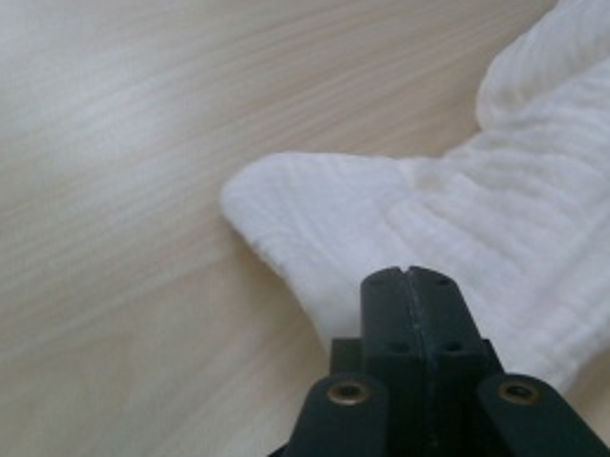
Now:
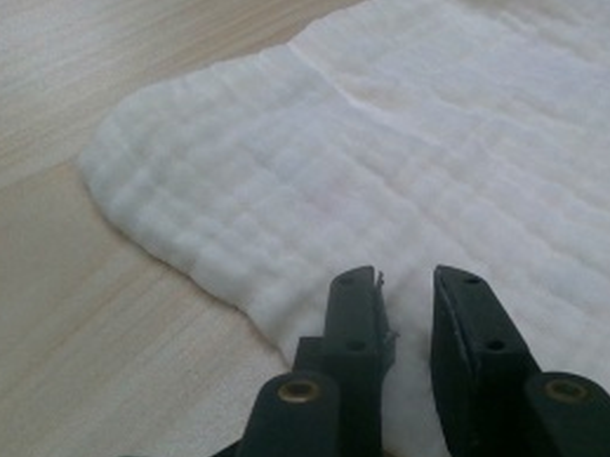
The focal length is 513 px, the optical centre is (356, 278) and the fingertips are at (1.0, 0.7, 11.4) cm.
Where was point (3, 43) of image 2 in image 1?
[141, 181]
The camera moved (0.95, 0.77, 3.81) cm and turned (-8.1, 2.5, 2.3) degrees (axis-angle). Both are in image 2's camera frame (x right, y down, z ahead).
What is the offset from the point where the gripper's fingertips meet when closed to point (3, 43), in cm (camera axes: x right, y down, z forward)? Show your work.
Match in image 1: (141, 181)
Lens distortion: small
Corrected for the turn = (141, 181) rotated by (8.1, -2.5, -2.3) degrees = (100, 110)
Shift in x = 100 - 3 = 97 px
Pixels from centre = 100 - 356 = -256 px
Depth = (focal length · move right - pixels from centre · move ahead) / shift = (513 · 0.95 - (-256) · 3.81) / 97 = (487.35 - (-975.36)) / 97 = 1462.71 / 97 = 15.1 cm
Right of the camera = (x - centre x) · depth / focal length = (3 - 356) · 15.1 / 513 = -10.4 cm
Down from the camera = (y - centre y) · depth / focal length = (43 - 278) · 15.1 / 513 = -6.9 cm
From the fingertips = (right, down, depth) - fingertips = (-10.4, -6.9, 15.1) - (1.0, 0.7, 11.4) = (-11.4, -7.6, 3.7) cm
Between the fingers? no
